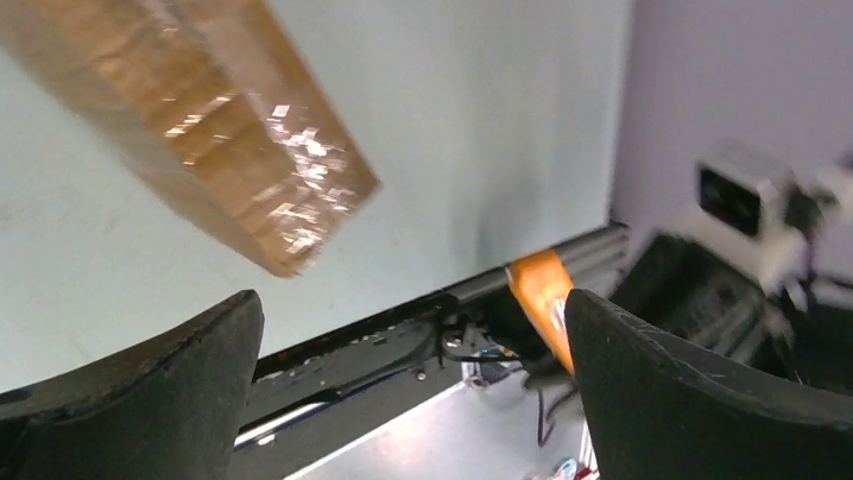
Query: If an object at the centre and the taped box seen at (139, 30) were listed from right to left, would the taped box seen at (139, 30) be listed after or before the centre object?
A) before
B) after
Result: B
Query: Looking through the wrist camera, on which side of the gripper would you find the orange utility knife seen at (538, 276): left or right?
A) right
B) left
Result: A
